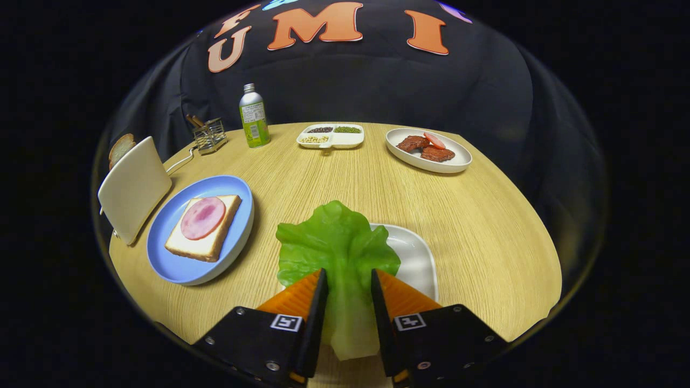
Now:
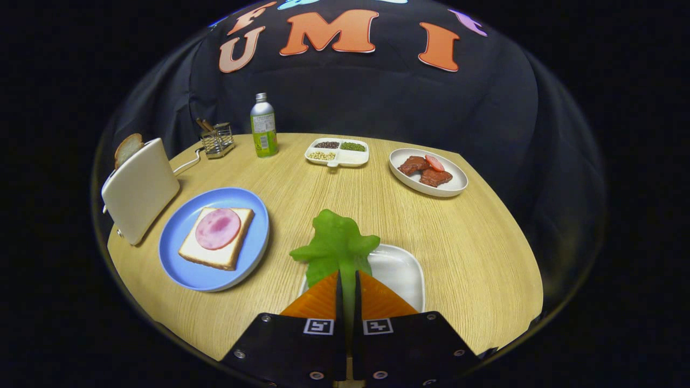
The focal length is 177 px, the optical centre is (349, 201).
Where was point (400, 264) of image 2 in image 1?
[406, 247]
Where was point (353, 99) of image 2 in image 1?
[344, 85]
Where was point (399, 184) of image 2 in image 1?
[398, 162]
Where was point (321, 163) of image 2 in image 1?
[313, 146]
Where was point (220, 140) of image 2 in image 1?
[212, 136]
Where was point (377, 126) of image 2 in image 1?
[372, 111]
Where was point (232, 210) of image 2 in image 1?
[218, 198]
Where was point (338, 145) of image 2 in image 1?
[332, 130]
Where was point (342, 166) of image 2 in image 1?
[335, 148]
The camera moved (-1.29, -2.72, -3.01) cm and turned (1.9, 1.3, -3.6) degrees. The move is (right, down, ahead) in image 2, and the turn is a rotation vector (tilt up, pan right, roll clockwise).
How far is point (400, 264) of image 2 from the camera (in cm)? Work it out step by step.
In image 1: (406, 247)
Lens distortion: too large to triangulate
Estimated depth ≈ 20.7 cm
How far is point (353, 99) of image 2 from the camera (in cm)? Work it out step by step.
In image 1: (344, 85)
Lens distortion: too large to triangulate
Estimated depth ≈ 54.4 cm
